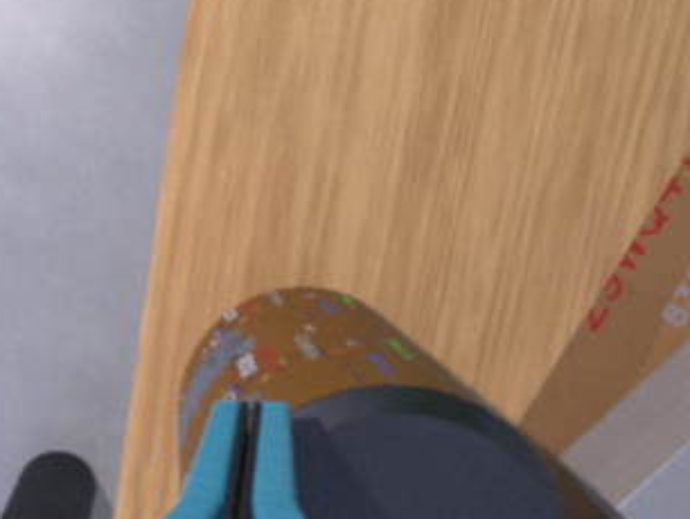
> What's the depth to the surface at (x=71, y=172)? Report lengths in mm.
About 901 mm.
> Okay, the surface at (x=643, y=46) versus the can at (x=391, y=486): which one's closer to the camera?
The can at (x=391, y=486).
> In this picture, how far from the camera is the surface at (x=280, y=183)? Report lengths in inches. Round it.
About 10 in.
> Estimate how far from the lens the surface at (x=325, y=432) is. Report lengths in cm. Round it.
About 14 cm.
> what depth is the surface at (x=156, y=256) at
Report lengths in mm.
About 242 mm.
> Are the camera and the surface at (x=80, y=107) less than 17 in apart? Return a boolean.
False
